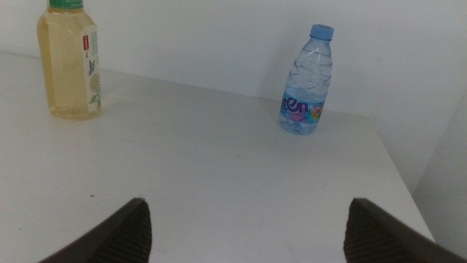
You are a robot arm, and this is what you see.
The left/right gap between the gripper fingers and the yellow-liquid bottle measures 217 millimetres to the left.
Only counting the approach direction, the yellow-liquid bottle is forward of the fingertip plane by 333 millimetres.
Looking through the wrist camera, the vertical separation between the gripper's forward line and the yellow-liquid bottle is 39 millimetres up.
